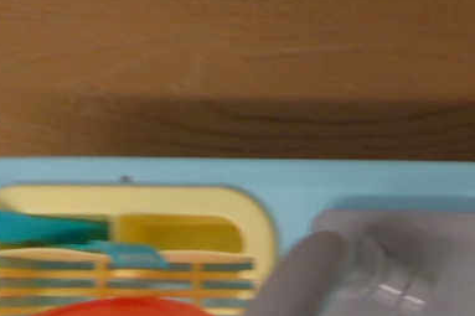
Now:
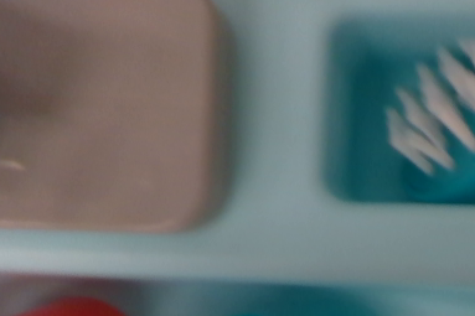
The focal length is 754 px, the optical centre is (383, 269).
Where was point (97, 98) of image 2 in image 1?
[453, 270]
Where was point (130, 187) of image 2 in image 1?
[466, 309]
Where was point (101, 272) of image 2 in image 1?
out of view
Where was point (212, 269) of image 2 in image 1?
out of view
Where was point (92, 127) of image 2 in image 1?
[450, 283]
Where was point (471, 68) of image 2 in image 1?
out of view
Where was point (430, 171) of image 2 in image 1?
out of view
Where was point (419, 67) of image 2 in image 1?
out of view
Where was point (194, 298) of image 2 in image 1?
out of view
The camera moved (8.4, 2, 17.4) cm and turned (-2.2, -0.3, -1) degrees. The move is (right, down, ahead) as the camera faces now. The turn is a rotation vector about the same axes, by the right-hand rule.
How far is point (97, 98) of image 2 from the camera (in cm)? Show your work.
Match in image 1: (453, 270)
Lens distortion: small
Without the rotation = (453, 270) rotated by (2.2, 0.3, 1) degrees = (457, 242)
Disparity in x = 457 − 97 = 360 px
Pixels from centre = 457 − 383 = 74 px
Depth = (focal length × move right − pixels from centre × move ahead) ÷ disparity = (754 × 8.4 − 74 × 17.4) ÷ 360 = (6333.6 − 1287.6) ÷ 360 = 5046 ÷ 360 = 14.0 cm
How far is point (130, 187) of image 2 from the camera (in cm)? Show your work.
Match in image 1: (466, 309)
Lens distortion: small
Without the rotation = (466, 309) rotated by (2.2, 0.3, 1) degrees = (469, 282)
Disparity in x = 469 − 130 = 339 px
Pixels from centre = 469 − 383 = 86 px
Depth = (focal length × move right − pixels from centre × move ahead) ÷ disparity = (754 × 8.4 − 86 × 17.4) ÷ 339 = (6333.6 − 1496.4) ÷ 339 = 4837.2 ÷ 339 = 14.3 cm
